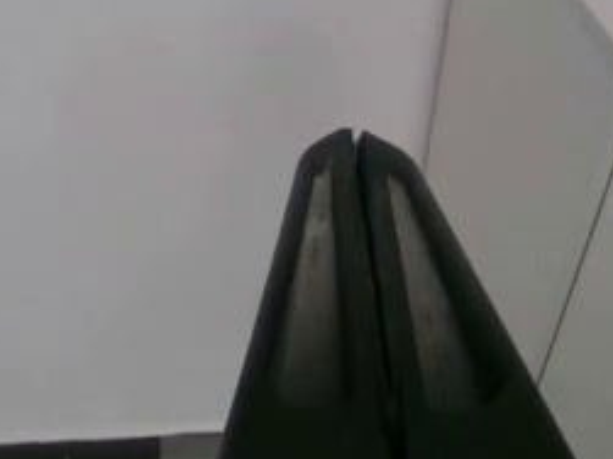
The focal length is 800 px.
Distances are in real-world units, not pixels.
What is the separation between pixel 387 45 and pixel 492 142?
141 mm

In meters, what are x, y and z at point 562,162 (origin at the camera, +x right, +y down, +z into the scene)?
(0.126, -0.033, 0.393)

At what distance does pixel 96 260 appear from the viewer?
722 mm

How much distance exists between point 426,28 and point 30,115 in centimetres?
30.9

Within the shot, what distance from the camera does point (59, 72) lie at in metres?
0.582

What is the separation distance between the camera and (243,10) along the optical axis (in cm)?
56.2

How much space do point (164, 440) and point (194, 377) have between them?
4.60 inches

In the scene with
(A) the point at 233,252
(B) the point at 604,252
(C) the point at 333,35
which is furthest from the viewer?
(A) the point at 233,252

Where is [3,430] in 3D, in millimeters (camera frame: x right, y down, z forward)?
(-341, 226, 895)

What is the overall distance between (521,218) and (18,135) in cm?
38.9

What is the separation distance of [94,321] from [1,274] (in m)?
0.102

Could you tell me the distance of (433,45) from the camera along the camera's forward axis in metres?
0.598

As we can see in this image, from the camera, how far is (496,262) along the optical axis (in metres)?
0.505

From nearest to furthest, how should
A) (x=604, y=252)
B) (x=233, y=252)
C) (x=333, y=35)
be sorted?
(x=604, y=252), (x=333, y=35), (x=233, y=252)

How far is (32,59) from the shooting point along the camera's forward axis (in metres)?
0.573

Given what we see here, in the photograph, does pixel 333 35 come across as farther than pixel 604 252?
Yes

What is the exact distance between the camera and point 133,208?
2.236 feet

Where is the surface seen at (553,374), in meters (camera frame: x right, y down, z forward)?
(0.135, 0.079, 0.443)

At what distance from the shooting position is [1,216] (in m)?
0.674

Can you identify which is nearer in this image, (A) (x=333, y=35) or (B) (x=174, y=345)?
(A) (x=333, y=35)

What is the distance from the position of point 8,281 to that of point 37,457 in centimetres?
28.8

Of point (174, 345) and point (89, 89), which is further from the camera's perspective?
point (174, 345)

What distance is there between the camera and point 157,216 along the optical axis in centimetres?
69.1
